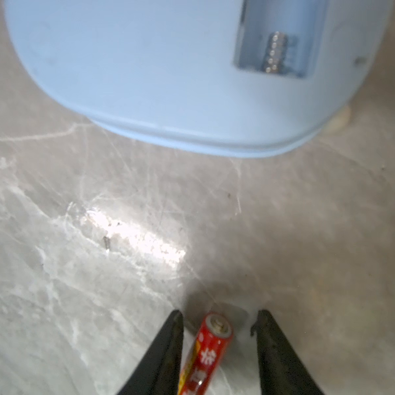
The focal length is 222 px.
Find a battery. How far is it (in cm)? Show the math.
Pixel: (210, 349)
Edge pixels: (191, 351), (219, 363)
Span in the image = sqrt((219 - 191)^2 + (363 - 351)^2) = 30 px
Actual span: about 1.3 cm
Depth = focal length * actual span / span in the image = 222 * 1.3 / 30 = 9.6 cm
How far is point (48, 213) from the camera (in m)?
0.101
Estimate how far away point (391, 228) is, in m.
0.087
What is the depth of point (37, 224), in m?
0.103
